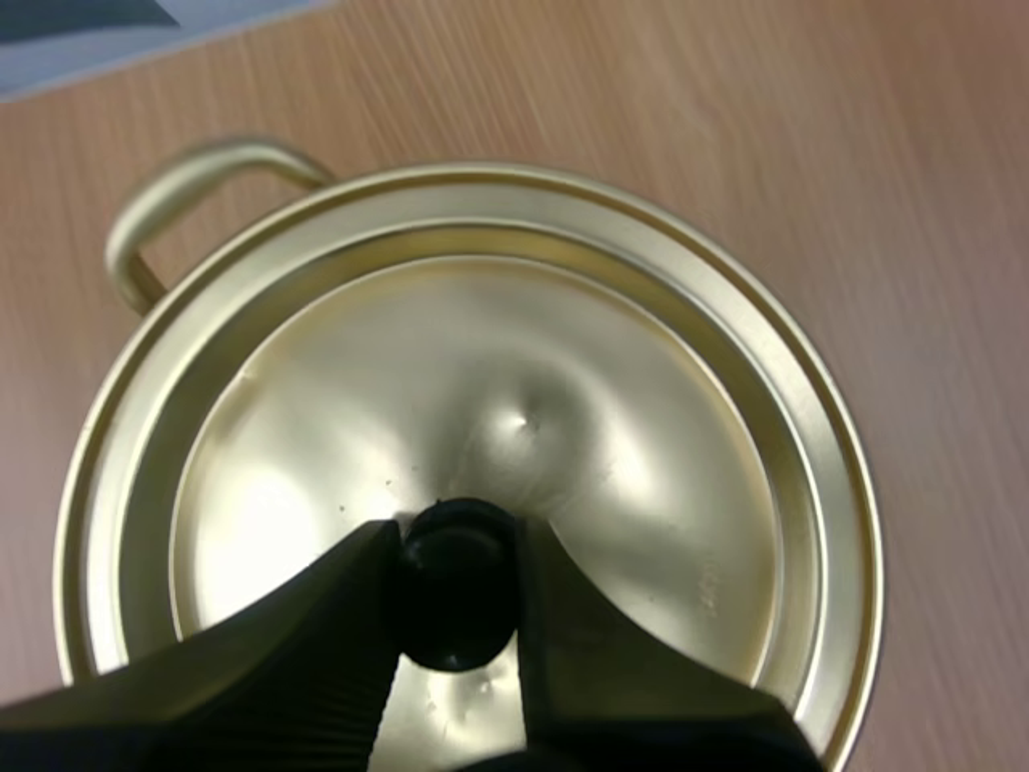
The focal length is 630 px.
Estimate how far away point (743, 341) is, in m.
0.135
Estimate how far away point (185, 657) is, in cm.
7.0
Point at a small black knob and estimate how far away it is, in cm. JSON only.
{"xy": [457, 566], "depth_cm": 11.5}
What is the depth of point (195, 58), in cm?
22.8
